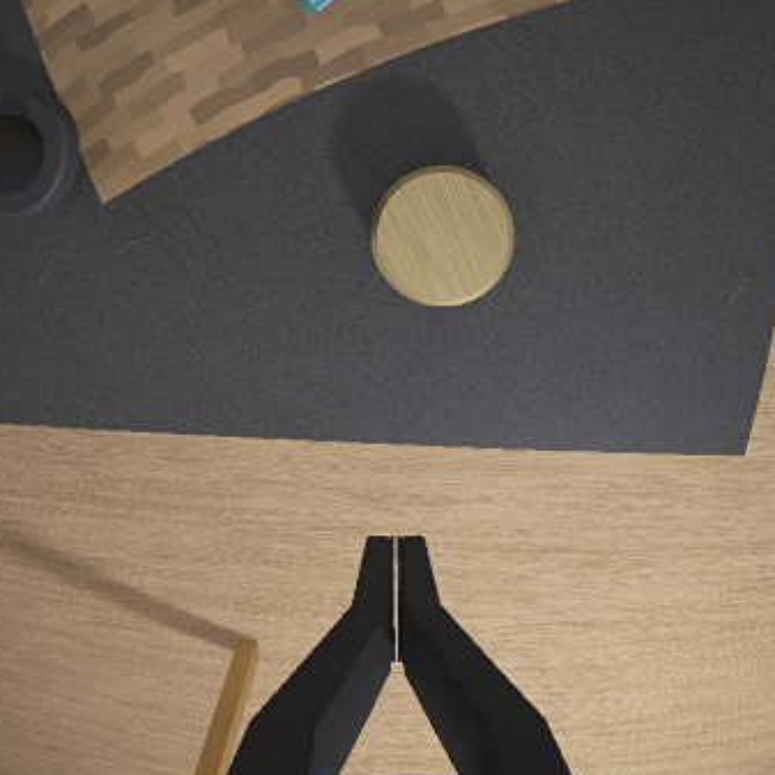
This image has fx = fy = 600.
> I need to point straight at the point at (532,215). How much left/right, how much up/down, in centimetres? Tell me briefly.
Approximately 8.9 cm to the right and 8.1 cm up.
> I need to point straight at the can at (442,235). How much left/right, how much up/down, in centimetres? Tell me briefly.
Approximately 2.8 cm to the right and 6.7 cm up.
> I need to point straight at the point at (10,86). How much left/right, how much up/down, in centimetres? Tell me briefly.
Approximately 28.0 cm to the left and 20.0 cm up.
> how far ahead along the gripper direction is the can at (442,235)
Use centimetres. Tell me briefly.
About 23.6 cm.
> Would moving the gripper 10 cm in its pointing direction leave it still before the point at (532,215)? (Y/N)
Y
